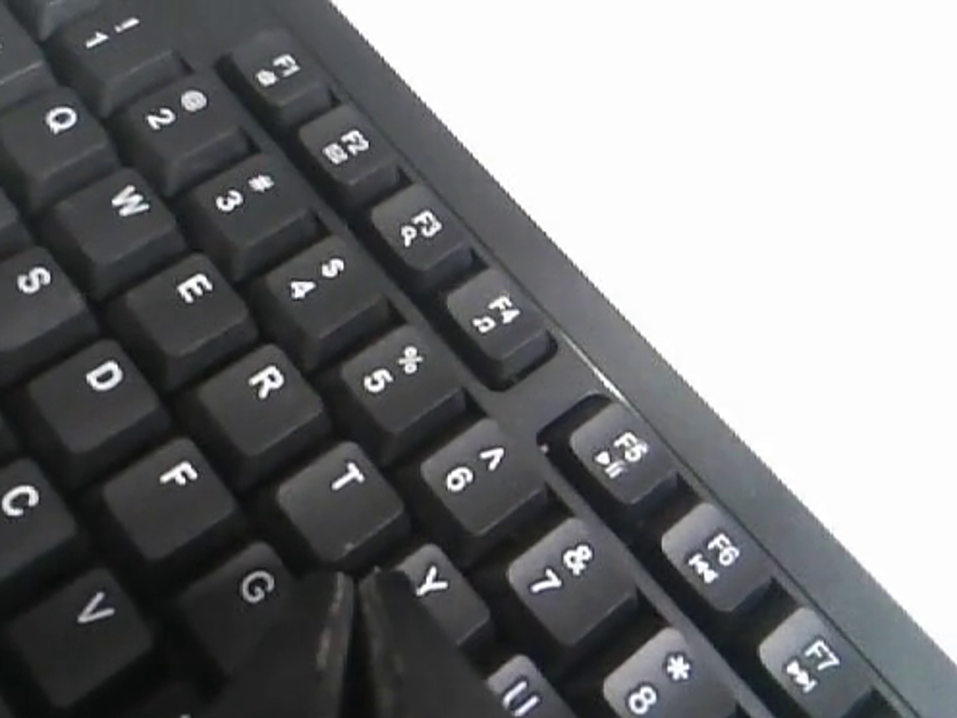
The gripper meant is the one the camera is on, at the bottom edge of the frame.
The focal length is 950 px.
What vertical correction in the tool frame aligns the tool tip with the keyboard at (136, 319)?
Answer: up: 0.039 m
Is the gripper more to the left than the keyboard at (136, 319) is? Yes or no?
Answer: no
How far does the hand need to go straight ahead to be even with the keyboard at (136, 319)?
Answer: 0.036 m
